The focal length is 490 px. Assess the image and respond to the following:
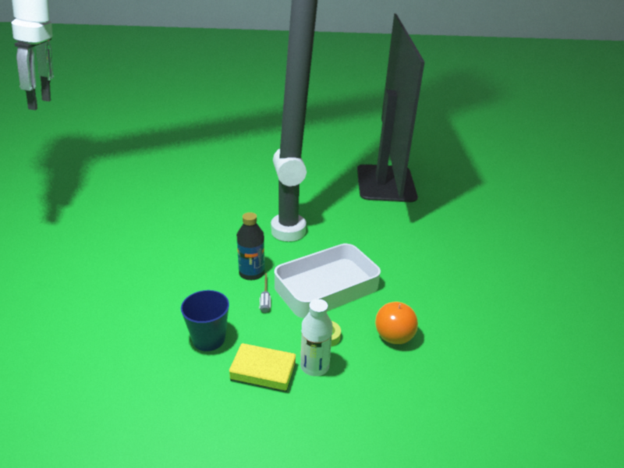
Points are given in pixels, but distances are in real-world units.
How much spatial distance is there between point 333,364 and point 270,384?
0.422 ft

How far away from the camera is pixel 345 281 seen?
1101 millimetres

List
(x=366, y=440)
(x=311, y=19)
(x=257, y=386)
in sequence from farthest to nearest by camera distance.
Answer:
(x=311, y=19) > (x=257, y=386) > (x=366, y=440)

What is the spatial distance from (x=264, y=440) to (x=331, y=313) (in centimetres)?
31.6

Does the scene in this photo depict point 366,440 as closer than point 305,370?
Yes

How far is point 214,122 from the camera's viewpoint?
1849 millimetres

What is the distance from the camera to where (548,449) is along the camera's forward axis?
2.554 feet

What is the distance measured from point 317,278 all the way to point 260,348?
0.26 m

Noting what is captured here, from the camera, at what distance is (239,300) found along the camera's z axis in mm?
1038

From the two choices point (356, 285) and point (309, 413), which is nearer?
point (309, 413)

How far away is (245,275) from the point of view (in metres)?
1.09

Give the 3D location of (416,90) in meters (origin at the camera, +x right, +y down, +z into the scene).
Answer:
(0.228, -0.314, 1.071)

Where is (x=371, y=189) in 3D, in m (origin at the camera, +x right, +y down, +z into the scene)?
(0.177, -0.133, 1.446)

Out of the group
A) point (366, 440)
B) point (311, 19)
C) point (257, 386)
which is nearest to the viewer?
point (366, 440)

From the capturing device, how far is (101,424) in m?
0.78

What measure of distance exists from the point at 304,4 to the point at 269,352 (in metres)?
0.66

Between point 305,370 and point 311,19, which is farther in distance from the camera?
point 311,19

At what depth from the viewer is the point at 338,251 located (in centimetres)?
114.7

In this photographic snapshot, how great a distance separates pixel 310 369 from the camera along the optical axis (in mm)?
872

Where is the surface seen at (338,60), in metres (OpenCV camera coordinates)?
(0.141, -0.939, 2.645)

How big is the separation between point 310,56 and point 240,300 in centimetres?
52.7

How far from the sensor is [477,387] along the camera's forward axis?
0.88 metres

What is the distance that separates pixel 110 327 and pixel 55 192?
61.1 centimetres
